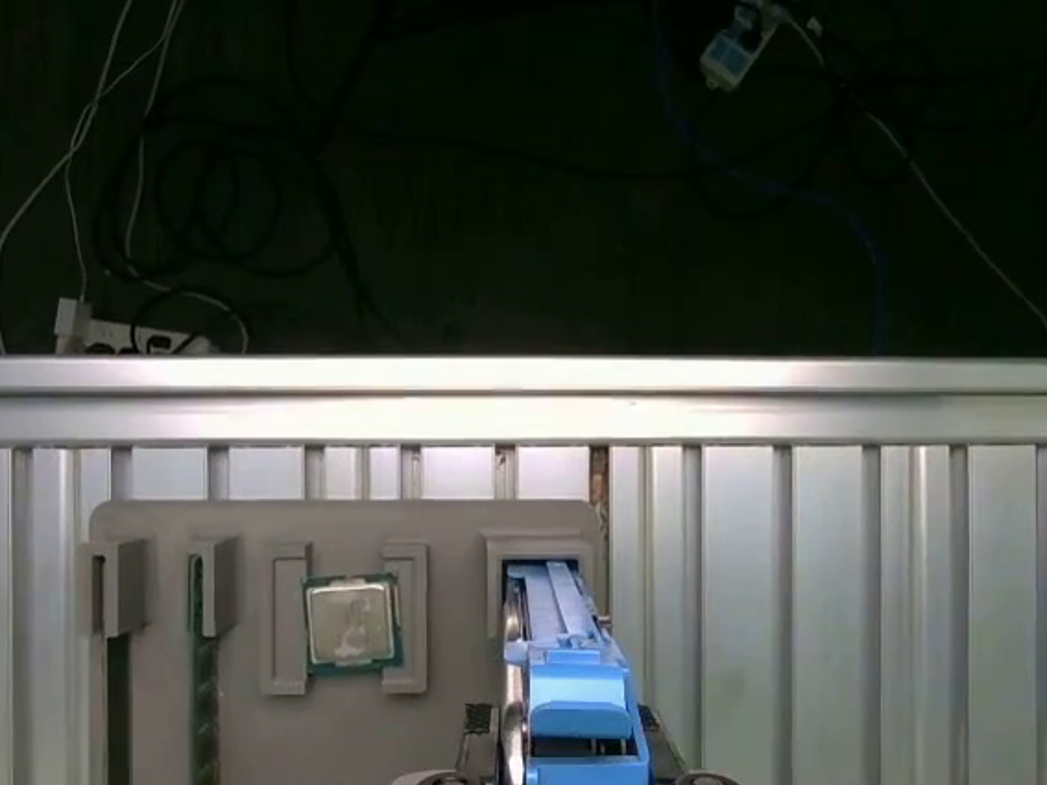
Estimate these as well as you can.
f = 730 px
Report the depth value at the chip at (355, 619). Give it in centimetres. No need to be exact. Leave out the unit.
28

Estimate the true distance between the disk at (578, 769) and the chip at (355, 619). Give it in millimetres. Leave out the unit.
184

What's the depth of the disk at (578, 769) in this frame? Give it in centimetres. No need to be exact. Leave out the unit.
12

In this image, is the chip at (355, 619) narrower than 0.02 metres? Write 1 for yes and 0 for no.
0

